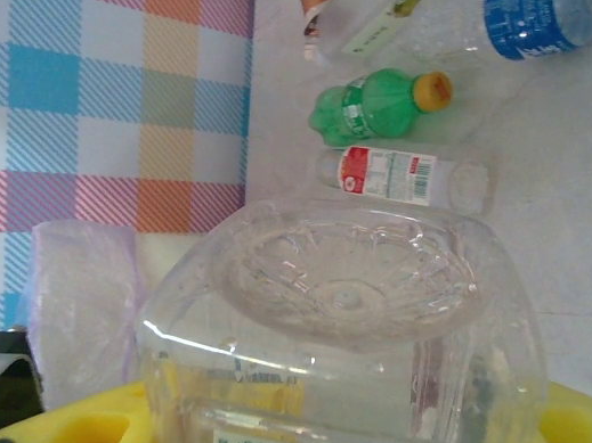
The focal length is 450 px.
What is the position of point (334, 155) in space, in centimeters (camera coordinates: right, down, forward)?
(3.9, -6.6, 44.5)

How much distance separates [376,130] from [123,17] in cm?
50.6

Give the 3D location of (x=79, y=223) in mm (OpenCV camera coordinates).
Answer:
(-224, 2, 473)

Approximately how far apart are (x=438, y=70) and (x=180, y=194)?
0.50 metres

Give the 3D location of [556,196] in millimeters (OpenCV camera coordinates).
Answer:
(181, -17, 301)

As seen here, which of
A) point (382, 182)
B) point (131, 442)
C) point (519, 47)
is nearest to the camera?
point (131, 442)

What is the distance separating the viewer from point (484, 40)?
13.90 inches

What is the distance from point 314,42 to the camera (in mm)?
516

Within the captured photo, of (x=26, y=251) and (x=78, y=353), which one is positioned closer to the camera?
(x=78, y=353)

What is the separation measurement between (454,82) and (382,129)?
2.85 inches

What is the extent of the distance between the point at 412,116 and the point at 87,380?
36.2 cm

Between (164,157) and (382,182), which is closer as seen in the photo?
(382,182)

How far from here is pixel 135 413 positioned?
2.82 inches

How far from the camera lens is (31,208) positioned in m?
0.65

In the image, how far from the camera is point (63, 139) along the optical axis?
0.67 meters

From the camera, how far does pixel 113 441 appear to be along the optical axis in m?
0.07

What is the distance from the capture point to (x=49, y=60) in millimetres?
650

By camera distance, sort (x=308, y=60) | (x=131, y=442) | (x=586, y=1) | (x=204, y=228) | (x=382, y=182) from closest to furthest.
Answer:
1. (x=131, y=442)
2. (x=586, y=1)
3. (x=382, y=182)
4. (x=308, y=60)
5. (x=204, y=228)

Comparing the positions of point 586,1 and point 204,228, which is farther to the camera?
point 204,228

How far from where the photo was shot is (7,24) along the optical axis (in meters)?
0.62

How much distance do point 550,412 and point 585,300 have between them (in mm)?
263

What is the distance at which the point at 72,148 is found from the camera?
0.67m

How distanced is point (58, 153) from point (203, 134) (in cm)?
22.2
